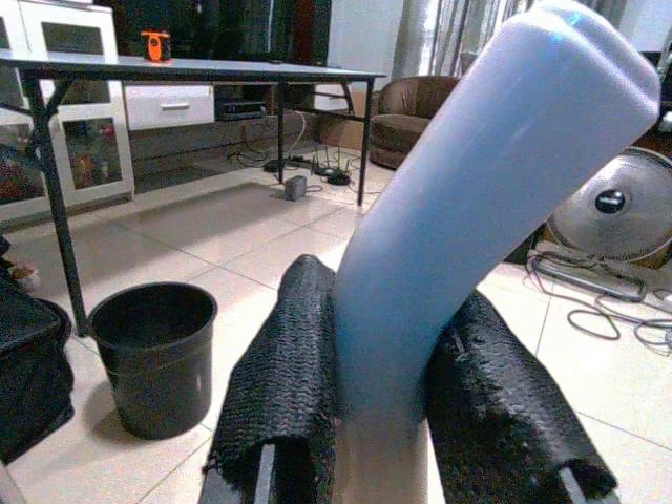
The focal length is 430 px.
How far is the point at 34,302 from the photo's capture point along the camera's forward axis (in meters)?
0.849

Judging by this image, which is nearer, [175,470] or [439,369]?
[439,369]

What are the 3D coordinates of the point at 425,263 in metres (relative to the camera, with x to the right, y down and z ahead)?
(0.014, 0.002, 0.067)

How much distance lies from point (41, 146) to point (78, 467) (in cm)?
64.3

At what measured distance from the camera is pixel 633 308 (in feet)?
4.705

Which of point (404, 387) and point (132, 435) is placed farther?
point (132, 435)

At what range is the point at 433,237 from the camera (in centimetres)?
6.6

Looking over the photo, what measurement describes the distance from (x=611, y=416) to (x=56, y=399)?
46.86 inches

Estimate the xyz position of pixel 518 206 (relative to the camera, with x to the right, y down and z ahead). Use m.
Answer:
(0.027, -0.006, 0.062)

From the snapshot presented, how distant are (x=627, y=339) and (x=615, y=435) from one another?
448mm

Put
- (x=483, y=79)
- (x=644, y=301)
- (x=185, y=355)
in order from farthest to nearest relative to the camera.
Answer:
1. (x=644, y=301)
2. (x=185, y=355)
3. (x=483, y=79)

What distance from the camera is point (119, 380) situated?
2.519 ft

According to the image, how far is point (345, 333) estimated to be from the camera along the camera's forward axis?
0.243ft

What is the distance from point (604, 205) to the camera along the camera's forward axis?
1483 mm

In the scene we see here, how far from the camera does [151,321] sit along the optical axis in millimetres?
913

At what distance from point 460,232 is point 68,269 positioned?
3.774 ft

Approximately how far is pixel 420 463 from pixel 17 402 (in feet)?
2.989

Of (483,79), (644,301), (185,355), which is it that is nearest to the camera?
(483,79)

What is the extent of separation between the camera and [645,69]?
0.065 metres

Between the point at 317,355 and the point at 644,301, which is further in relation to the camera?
the point at 644,301

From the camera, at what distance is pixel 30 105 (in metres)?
0.863

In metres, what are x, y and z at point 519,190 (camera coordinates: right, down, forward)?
(0.027, -0.008, 0.061)
